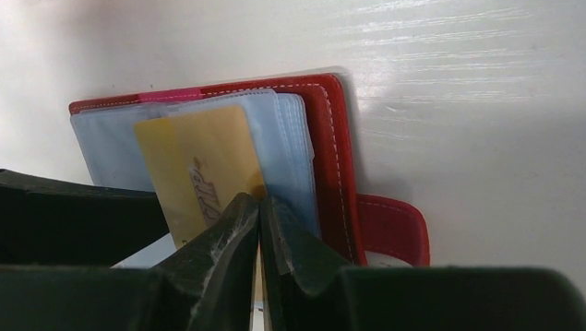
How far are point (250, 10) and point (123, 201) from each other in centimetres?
9.9

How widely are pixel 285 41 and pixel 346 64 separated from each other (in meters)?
0.02

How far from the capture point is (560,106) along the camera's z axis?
0.10 metres

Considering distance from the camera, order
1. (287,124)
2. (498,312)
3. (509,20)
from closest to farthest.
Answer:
(498,312) → (509,20) → (287,124)

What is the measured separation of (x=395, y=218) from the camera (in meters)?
0.13

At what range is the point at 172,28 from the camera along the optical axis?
0.493ft

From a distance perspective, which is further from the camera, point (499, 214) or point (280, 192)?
point (280, 192)

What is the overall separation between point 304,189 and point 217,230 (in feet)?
0.14

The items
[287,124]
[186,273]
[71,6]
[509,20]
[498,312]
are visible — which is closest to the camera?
[498,312]

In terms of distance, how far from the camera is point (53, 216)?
16.1 centimetres

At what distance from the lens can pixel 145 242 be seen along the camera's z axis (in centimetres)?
18.0

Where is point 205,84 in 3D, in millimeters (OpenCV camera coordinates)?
(-34, -32, 152)

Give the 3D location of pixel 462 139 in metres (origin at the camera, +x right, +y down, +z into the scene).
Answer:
(0.046, -0.007, 0.110)

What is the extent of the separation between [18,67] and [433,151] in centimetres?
24.1

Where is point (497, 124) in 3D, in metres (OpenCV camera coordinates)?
(0.052, -0.011, 0.104)

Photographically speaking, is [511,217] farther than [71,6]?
No

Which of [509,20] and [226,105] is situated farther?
[226,105]

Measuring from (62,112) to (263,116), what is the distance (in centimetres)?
15.1

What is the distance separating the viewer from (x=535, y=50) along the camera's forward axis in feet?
0.31

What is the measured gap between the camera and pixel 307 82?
12.5cm

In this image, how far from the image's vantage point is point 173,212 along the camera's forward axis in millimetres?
169

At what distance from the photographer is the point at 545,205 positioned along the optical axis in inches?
4.20

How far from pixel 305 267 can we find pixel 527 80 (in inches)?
2.73
